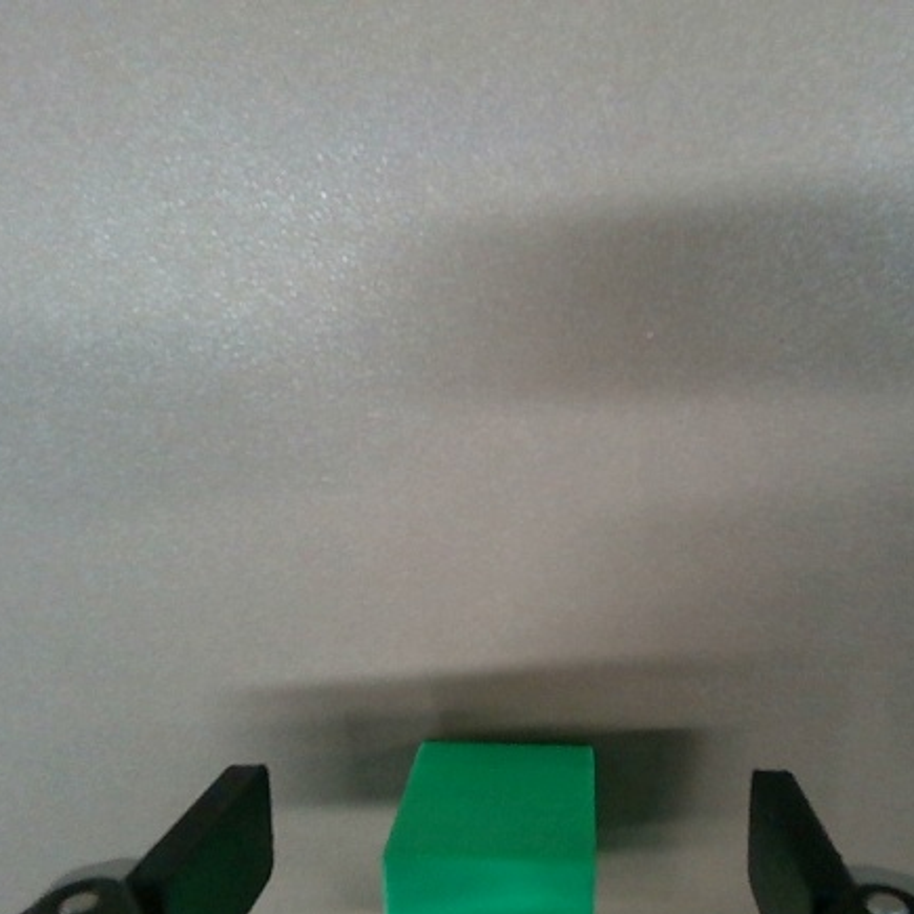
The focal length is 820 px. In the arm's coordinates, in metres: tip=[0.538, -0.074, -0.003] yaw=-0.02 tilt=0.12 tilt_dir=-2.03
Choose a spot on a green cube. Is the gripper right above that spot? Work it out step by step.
Green cube: at (488, 856)
Where the gripper would land: (512, 821)
Error right in the image ≈ 0.000 m
Error up in the image ≈ 0.014 m (measured in the arm's xy plane; from this camera angle, the point appears below the landing spot)
Image right, in the arm's axes = (cos(yaw), sin(yaw)) = (cos(-0.02), sin(-0.02)) = (1.000, -0.020)
Image up, in the arm's axes = (-sin(yaw), cos(yaw)) = (0.020, 1.000)
Move = error right × image right + error up × image up = 0.000 × (1.000, -0.020) + 0.014 × (0.020, 1.000) = (0.000, 0.014) m
Goal = tip + move = (0.538, -0.074) + (0.000, 0.014) = (0.538, -0.060) m
Distance to move = √(0.000² + 0.014²) = 0.014 m
Lined up (within 0.02 m)? 0.014 < 0.02, so yes
